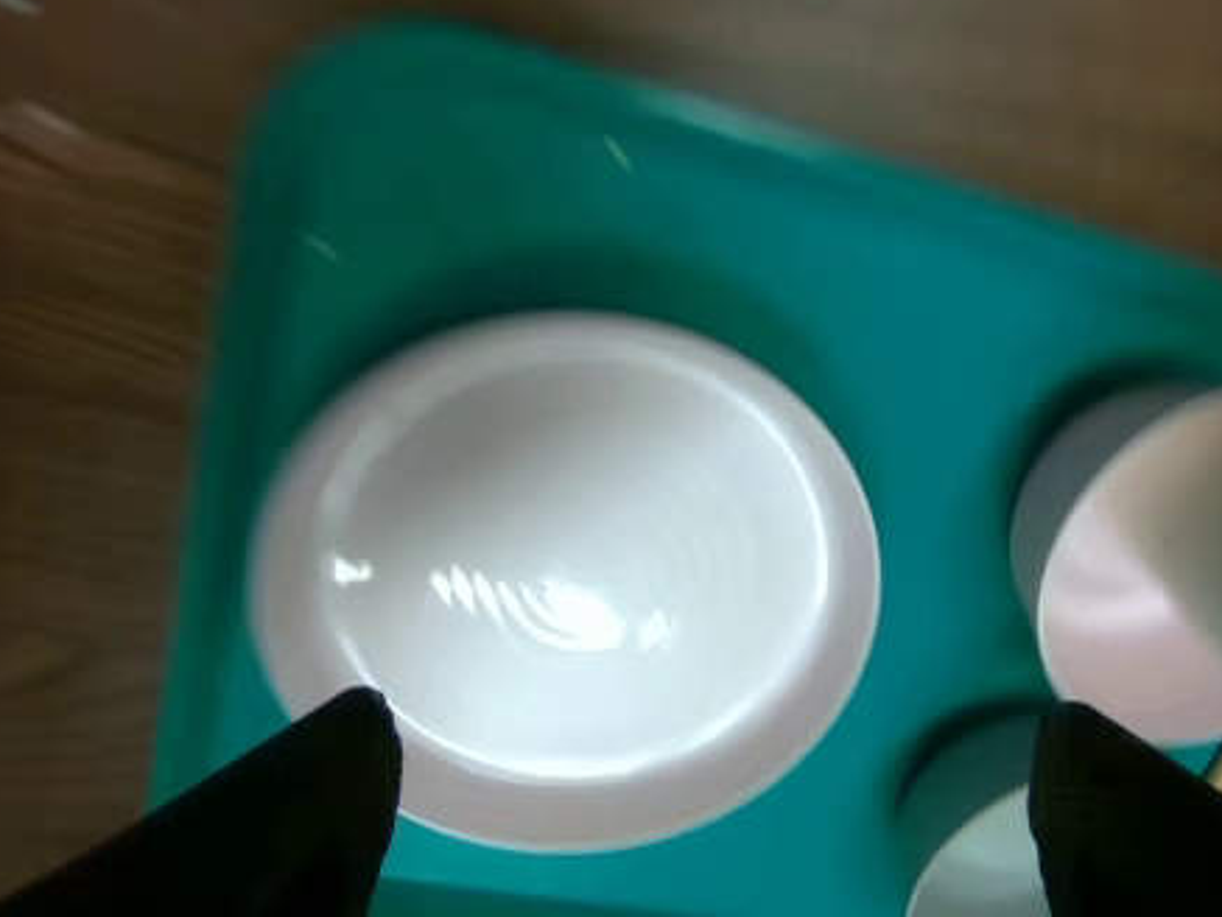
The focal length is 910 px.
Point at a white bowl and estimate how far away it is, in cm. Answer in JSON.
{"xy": [569, 540], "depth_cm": 28.3}
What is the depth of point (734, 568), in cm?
29.2
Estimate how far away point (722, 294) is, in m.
0.267
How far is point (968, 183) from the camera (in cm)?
26.8
